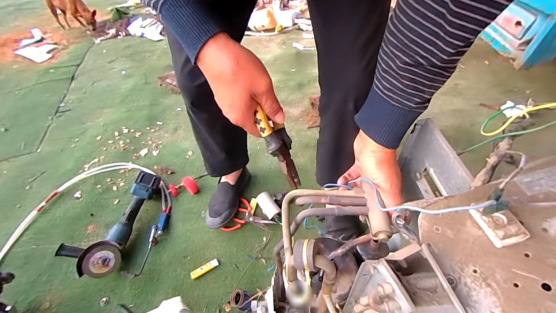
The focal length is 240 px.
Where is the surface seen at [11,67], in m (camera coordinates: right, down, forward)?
(-2.124, -0.705, 1.891)

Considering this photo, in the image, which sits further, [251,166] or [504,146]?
[251,166]

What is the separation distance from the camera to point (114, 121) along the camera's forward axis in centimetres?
128.6

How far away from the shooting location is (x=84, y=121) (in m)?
1.349

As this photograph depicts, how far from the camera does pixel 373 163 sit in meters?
0.348

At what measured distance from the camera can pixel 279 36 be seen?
2.062 meters

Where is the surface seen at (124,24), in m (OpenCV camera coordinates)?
(-1.468, -1.262, 2.272)

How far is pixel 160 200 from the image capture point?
0.955 meters

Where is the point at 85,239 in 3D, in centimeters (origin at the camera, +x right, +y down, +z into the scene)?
(-67.2, 29.0, 82.8)

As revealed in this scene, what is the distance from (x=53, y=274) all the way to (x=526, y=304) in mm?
1120

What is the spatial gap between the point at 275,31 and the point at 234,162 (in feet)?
5.611

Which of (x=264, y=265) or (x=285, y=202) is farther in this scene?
(x=264, y=265)

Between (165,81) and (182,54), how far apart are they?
1.246 metres

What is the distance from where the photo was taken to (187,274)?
0.719m

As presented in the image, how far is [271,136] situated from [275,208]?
505 millimetres

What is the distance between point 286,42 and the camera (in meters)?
1.933

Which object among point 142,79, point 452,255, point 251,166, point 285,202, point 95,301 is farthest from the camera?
point 142,79

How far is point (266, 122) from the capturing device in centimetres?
33.1

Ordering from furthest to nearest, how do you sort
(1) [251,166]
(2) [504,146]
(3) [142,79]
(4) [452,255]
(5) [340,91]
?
(3) [142,79] → (1) [251,166] → (5) [340,91] → (2) [504,146] → (4) [452,255]

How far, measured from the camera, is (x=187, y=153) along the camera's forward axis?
3.616 ft

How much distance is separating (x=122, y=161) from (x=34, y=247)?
420mm

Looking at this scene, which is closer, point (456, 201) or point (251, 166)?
point (456, 201)

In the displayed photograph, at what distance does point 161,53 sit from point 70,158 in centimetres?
117.6
